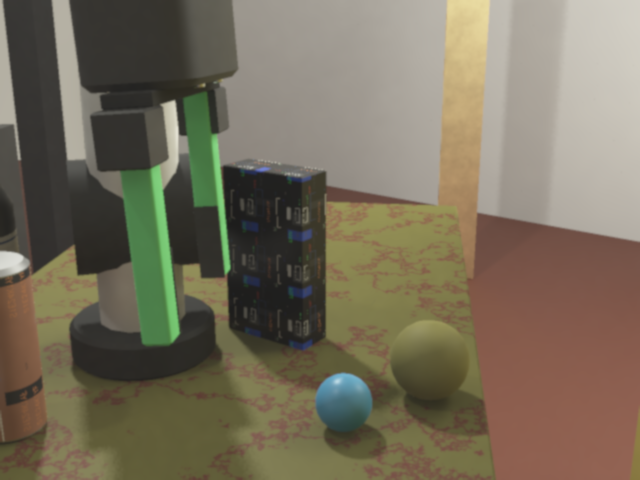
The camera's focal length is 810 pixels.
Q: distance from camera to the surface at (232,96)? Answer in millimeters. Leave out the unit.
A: 4831
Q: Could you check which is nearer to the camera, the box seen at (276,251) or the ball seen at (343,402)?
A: ball
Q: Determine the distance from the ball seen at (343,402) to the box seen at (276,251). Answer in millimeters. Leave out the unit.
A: 190
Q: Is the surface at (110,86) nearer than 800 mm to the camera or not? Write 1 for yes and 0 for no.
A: 1
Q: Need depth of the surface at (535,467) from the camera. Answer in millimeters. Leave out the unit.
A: 1867
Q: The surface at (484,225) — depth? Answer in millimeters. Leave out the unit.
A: 3775
